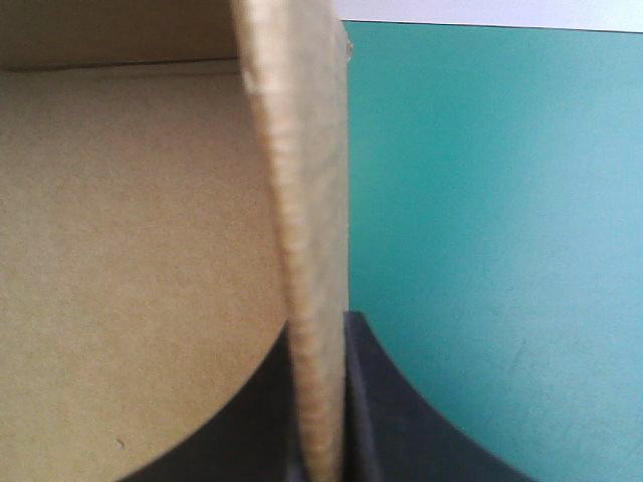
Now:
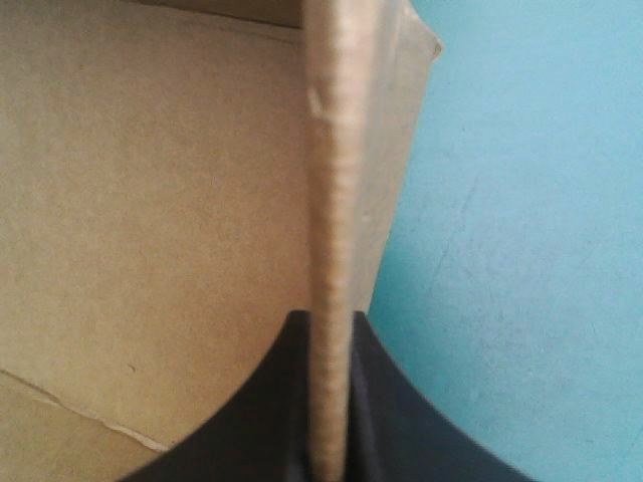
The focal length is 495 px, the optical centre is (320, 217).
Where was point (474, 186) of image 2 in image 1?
[506, 348]
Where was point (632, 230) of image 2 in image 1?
out of view
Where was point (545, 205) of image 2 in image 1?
[576, 374]
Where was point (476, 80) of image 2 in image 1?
[511, 247]
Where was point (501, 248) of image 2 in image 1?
[532, 415]
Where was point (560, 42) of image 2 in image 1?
[592, 216]
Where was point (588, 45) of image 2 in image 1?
[620, 220]
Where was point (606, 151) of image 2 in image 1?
[640, 324]
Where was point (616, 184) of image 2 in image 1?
out of view
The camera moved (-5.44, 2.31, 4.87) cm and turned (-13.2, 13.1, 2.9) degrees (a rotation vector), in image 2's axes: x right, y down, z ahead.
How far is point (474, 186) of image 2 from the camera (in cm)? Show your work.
In image 1: (506, 348)
Lens distortion: small
With the camera's turn undone = (506, 348) rotated by (13.2, -13.1, -2.9) degrees = (384, 221)
Shift in x = 384 - 474 = -90 px
Pixels from centre = 384 - 320 = 64 px
Depth = (focal length * move right - pixels from centre * move ahead) / shift = (495 * (-5.44) - 64 * 4.87) / (-90) = (-2692.8 - 311.68) / (-90) = -3004.48 / (-90) = 33.4 cm
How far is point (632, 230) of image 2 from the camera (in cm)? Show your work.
In image 1: out of view, so can't triangulate
Depth ≈ 30.9 cm
